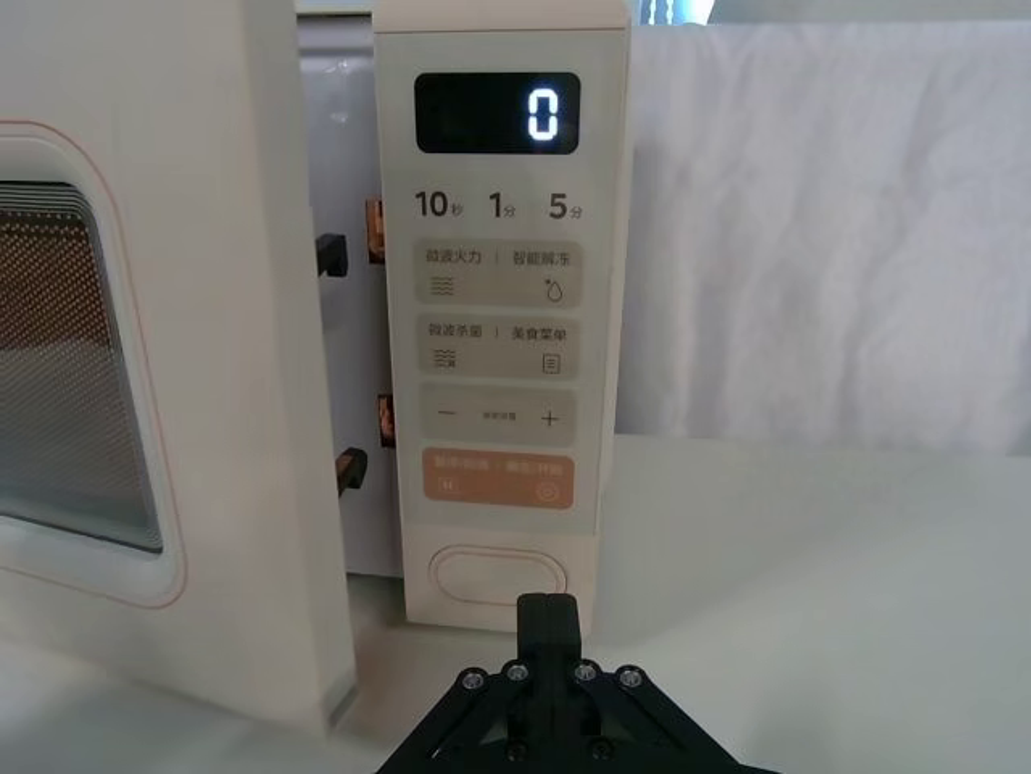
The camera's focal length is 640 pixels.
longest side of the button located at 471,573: 5.8 centimeters
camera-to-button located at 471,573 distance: 26.9 centimeters
